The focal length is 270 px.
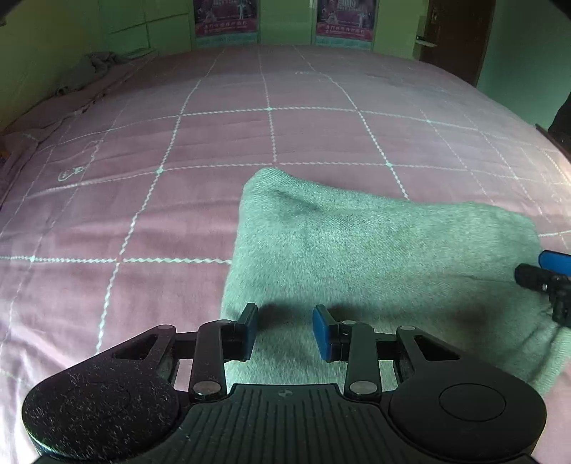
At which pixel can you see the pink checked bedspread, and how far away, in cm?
(213, 142), 34.8 cm

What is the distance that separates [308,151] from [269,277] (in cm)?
21.4

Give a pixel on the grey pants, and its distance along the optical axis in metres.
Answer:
[375,257], 0.192 metres

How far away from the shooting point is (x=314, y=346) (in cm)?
14.8

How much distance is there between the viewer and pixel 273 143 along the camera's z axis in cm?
34.3

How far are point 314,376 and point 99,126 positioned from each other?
0.572 m

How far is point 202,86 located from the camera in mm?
502

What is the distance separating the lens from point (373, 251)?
19.4 centimetres

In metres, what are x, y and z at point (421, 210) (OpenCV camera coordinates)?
(0.118, -0.033, 0.207)

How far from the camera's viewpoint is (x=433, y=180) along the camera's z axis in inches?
12.06

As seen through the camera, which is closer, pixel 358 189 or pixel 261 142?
pixel 358 189

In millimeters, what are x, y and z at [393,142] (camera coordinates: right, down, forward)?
(165, -161, 360)

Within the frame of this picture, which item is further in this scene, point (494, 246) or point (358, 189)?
point (358, 189)

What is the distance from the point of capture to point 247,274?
18.2cm

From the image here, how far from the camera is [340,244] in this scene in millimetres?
195

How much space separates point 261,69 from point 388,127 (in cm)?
43.4

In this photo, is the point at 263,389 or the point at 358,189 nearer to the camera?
the point at 263,389

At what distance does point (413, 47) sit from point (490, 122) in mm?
1466

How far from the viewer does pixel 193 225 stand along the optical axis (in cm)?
25.3
